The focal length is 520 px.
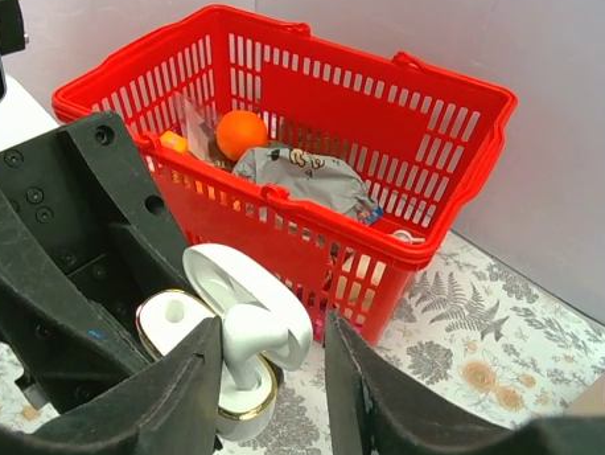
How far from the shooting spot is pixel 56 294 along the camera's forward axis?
6.50 inches

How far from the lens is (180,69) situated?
2.397 ft

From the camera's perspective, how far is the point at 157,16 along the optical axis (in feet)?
2.62

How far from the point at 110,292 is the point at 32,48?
2.012 feet

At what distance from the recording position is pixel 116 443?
0.178 ft

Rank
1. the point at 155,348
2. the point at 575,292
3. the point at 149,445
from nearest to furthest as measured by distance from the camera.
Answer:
the point at 149,445 < the point at 155,348 < the point at 575,292

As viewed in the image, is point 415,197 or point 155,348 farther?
point 415,197

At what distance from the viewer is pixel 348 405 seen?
0.10 m

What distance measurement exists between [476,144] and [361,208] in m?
0.16

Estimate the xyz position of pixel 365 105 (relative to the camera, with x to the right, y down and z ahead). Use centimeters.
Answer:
(8.4, -16.4, 71.7)

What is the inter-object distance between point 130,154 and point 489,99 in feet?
1.76

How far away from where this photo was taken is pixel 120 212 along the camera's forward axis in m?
0.19

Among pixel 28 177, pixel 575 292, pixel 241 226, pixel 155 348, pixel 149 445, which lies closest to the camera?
pixel 149 445

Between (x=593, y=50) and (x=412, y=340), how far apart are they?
38.4cm

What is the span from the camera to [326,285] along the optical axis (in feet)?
1.82

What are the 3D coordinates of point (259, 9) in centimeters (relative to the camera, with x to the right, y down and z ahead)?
(-7.6, -37.9, 92.8)

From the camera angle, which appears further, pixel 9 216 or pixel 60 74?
pixel 60 74

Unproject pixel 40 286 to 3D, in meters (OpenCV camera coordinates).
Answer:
(-0.086, 0.019, 0.165)

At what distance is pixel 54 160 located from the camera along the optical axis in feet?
0.64

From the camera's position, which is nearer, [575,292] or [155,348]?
[155,348]

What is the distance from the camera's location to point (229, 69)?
798 mm

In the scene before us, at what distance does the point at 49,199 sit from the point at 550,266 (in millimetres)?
705

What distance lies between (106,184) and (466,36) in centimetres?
61.2
